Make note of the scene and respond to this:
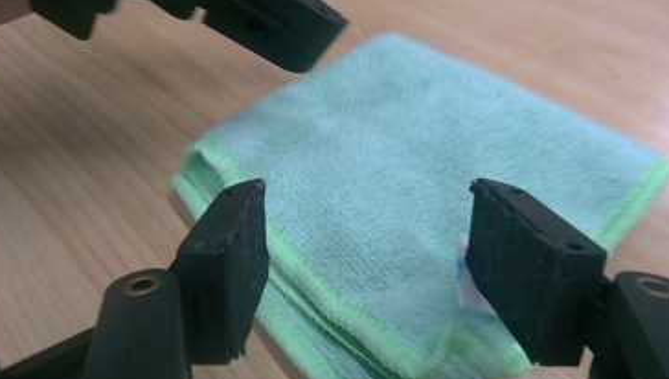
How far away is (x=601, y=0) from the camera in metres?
0.23

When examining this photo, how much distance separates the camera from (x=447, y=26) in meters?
0.22

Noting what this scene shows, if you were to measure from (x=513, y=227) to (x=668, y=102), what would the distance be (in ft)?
0.54

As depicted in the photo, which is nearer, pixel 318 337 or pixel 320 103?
pixel 318 337

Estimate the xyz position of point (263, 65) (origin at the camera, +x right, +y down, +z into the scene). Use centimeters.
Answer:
(-3.7, -6.5, 20.7)

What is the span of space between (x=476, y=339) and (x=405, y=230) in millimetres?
43

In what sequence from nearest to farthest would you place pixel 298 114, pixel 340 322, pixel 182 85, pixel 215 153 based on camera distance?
pixel 340 322, pixel 215 153, pixel 298 114, pixel 182 85

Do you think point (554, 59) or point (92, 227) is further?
point (554, 59)

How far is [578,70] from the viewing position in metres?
0.20

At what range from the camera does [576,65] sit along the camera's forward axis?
0.651 ft

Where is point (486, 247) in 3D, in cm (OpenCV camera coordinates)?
(3.3, 1.3, 8.6)

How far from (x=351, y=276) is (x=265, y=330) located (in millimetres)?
34

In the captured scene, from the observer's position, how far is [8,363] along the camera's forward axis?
0.12m

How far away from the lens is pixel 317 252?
0.12m

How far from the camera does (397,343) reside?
102 millimetres

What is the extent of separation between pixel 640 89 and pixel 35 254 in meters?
0.27

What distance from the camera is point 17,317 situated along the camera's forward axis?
0.13 m

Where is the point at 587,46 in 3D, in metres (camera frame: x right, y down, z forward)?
(0.132, -0.075, 0.207)

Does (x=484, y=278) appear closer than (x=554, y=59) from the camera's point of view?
Yes

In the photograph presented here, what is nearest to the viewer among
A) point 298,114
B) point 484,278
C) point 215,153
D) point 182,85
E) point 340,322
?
point 484,278

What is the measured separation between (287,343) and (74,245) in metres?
0.09

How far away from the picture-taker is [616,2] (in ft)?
0.76

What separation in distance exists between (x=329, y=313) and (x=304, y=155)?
0.187ft
